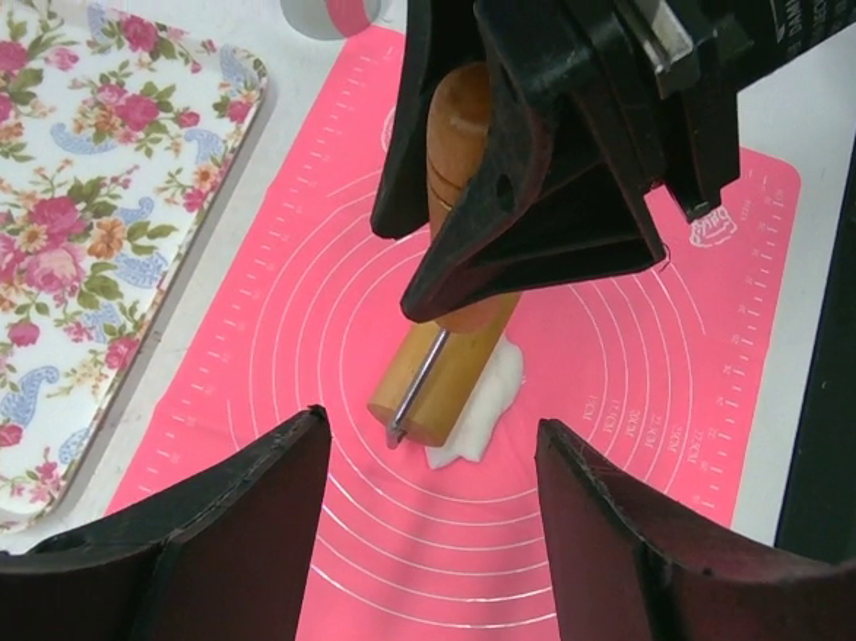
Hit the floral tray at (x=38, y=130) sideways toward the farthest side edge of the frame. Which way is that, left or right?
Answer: right
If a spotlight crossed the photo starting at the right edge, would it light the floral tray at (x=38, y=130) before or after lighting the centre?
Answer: after
